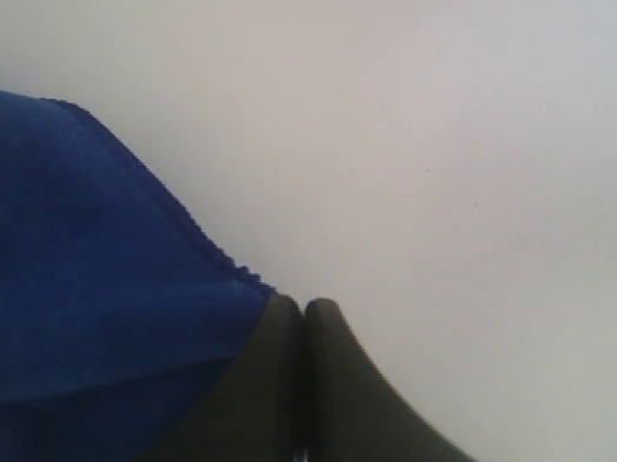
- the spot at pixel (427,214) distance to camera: 26.1 centimeters
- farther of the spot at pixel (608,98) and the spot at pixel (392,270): the spot at pixel (608,98)
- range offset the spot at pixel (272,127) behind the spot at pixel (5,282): 5.5 centimeters
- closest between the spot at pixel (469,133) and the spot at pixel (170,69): the spot at pixel (170,69)
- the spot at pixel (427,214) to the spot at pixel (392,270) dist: 3.1 centimeters
